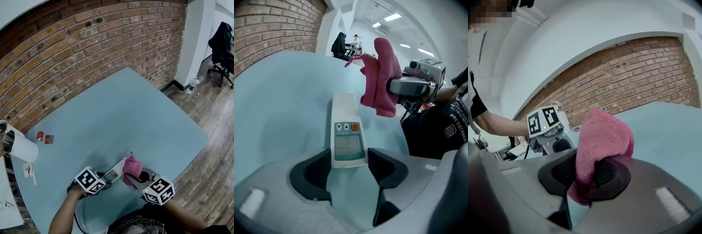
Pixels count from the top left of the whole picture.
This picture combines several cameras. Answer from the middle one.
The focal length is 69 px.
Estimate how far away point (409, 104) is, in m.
0.142
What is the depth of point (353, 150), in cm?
8.9
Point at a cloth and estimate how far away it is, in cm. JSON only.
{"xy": [381, 77], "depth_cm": 8.7}
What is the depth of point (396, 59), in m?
0.080
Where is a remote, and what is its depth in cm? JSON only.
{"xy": [346, 133], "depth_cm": 10.0}
